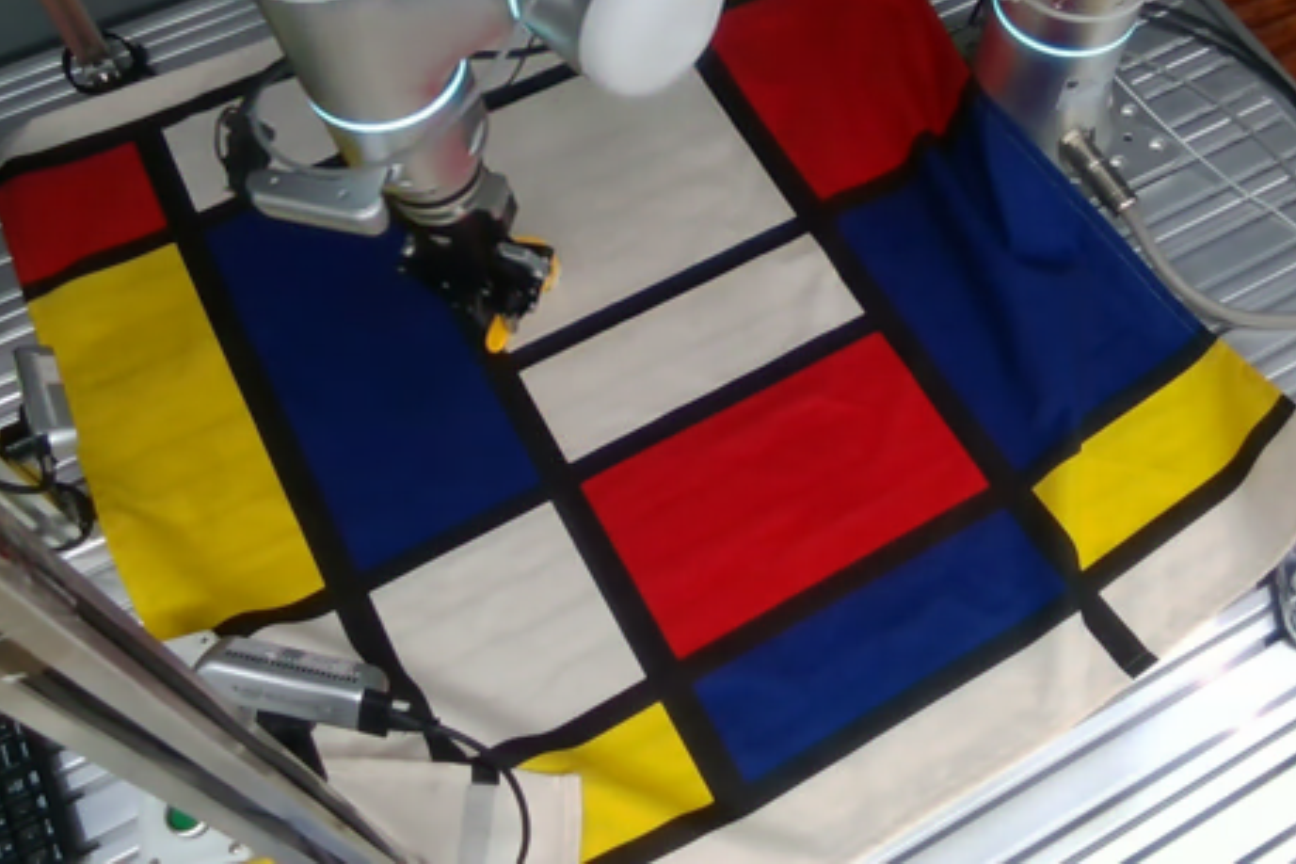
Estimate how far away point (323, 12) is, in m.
0.691
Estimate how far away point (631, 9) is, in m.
0.692
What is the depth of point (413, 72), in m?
0.752
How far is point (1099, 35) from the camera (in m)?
1.062
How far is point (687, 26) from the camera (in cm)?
72.7
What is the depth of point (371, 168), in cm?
82.2
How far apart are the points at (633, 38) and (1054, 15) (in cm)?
47.6
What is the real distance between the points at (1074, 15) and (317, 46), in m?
0.606
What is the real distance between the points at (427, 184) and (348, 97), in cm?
9.5
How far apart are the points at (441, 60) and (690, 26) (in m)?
0.154
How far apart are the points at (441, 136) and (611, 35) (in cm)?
16.4
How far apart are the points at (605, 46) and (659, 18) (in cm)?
3.3
